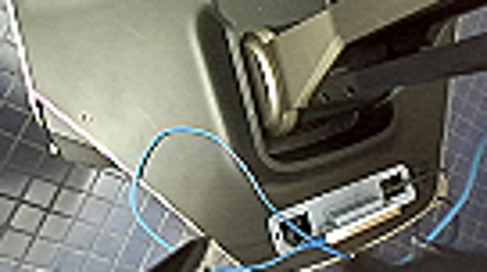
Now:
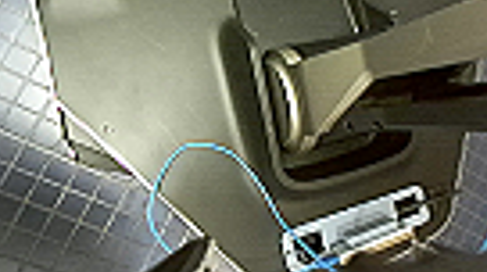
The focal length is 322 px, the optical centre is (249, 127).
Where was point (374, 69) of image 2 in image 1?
[344, 34]
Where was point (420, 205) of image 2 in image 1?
[406, 184]
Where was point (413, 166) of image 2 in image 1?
[397, 144]
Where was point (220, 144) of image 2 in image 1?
[198, 127]
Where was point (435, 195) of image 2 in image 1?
[420, 173]
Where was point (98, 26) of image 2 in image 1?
[74, 16]
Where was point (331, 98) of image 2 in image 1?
[306, 68]
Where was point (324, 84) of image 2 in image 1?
[297, 56]
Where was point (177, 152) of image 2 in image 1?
[157, 136]
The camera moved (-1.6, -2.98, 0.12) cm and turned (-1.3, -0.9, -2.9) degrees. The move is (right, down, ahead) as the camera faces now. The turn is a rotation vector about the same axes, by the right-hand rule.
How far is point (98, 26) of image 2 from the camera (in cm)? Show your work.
Match in image 1: (74, 16)
Lens distortion: small
Corrected for the turn = (74, 16) rotated by (1.3, 0.9, 2.9) degrees = (85, 0)
Shift in y = 0 - 26 = -26 px
Pixels from centre = 0 - 127 = -127 px
Depth = (focal length · move down - pixels from centre · move ahead) / shift = (322 · (-2.98) - (-127) · 0.12) / (-26) = (-959.56 - (-15.24)) / (-26) = -944.32 / (-26) = 36.3 cm
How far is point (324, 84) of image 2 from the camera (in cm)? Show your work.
Match in image 1: (297, 56)
Lens distortion: small
Corrected for the turn = (297, 56) rotated by (1.3, 0.9, 2.9) degrees = (306, 51)
Shift in y = 51 - 84 = -33 px
Pixels from centre = 51 - 127 = -76 px
Depth = (focal length · move down - pixels from centre · move ahead) / shift = (322 · (-2.98) - (-76) · 0.12) / (-33) = (-959.56 - (-9.12)) / (-33) = -950.44 / (-33) = 28.8 cm
